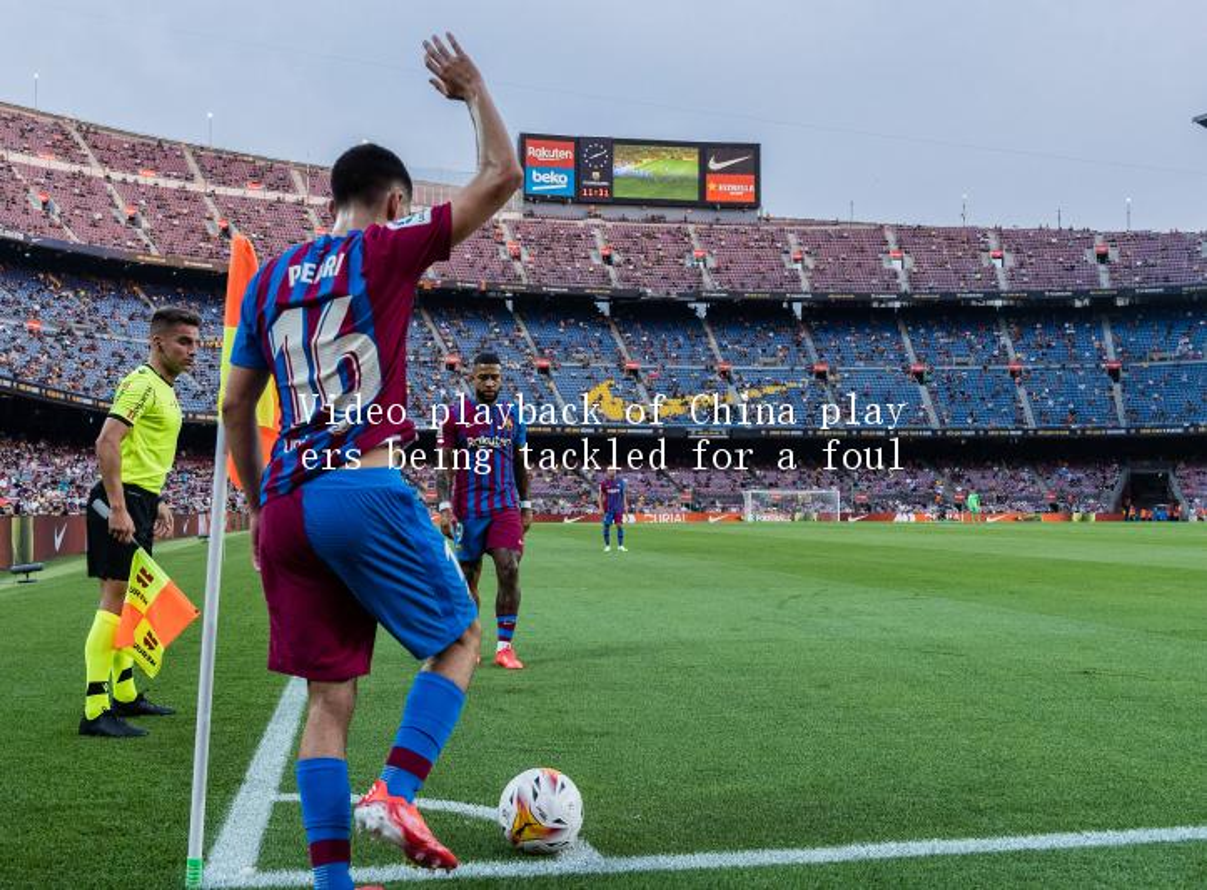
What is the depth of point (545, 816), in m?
3.793
